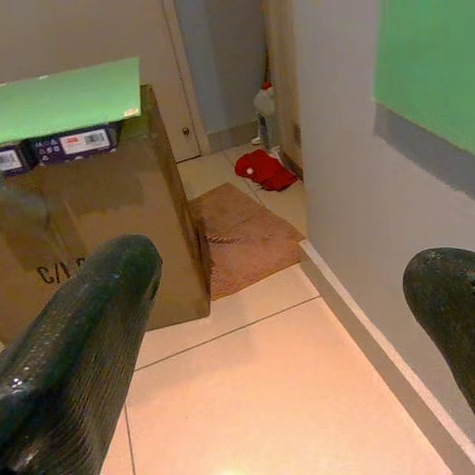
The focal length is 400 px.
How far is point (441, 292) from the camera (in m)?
0.09
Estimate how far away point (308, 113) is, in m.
0.80
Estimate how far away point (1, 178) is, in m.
0.66
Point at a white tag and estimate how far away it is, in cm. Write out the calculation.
Pixel: (95, 139)
Edge pixels: (62, 146), (107, 136)
Span in the image = √((107 − 62)² + (146 − 136)²) = 46 px
Real span ≈ 7.7 cm
Distance from the camera = focal length × real span / span in the image = 400 × 7.7 / 46 = 67.0 cm
